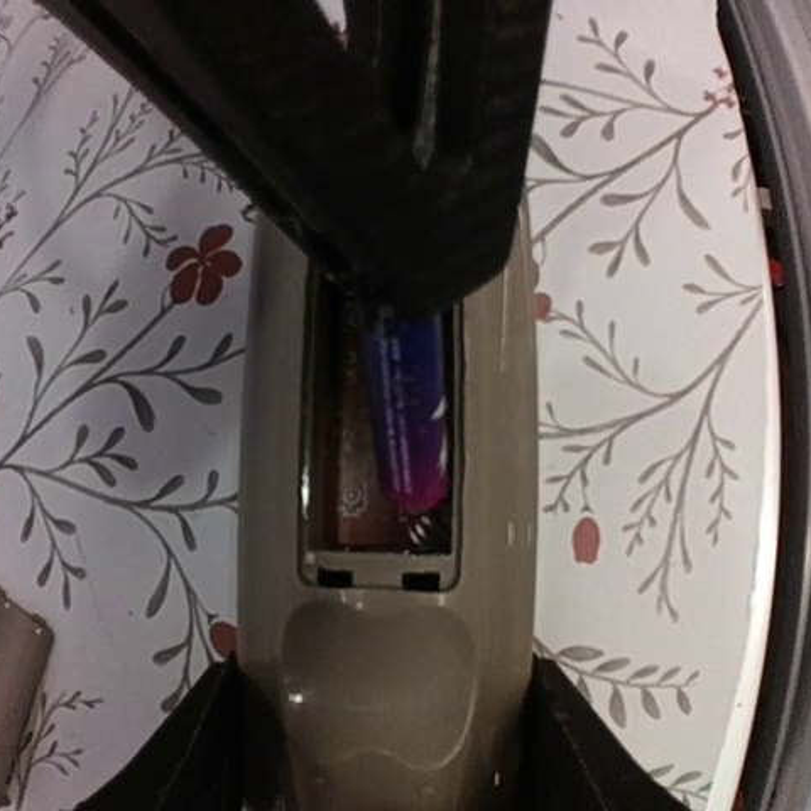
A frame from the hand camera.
Figure out whether the small taupe plastic cover @ 2,658 lies left or right of the hand.
Left
